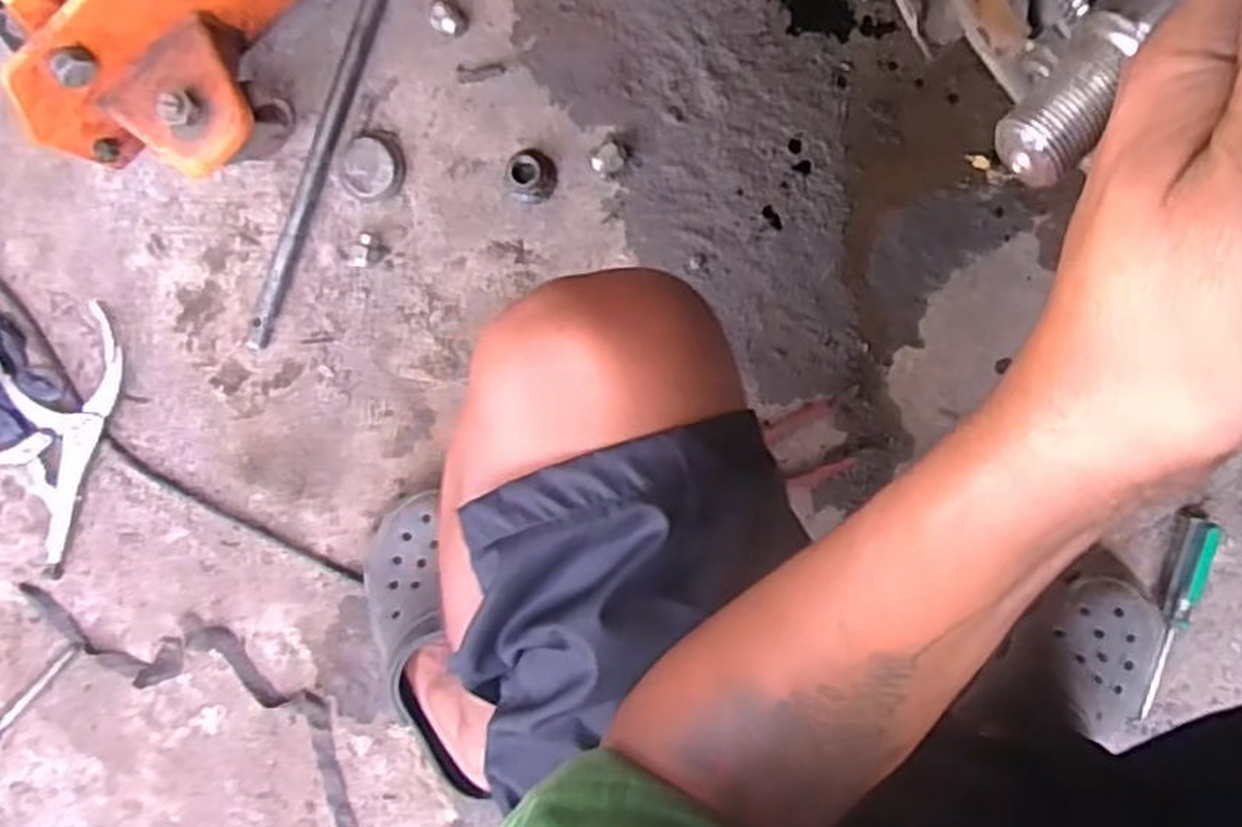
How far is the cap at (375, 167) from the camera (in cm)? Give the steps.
Edges: (371, 131), (371, 203)
Physical size ≈ 5.8 cm
Apparent size = 203 − 131 = 72 px
Focal length ≈ 860 px
Distance from the camera = focal length × physical size / apparent size = 860 × 5.8 / 72 = 69.3 cm
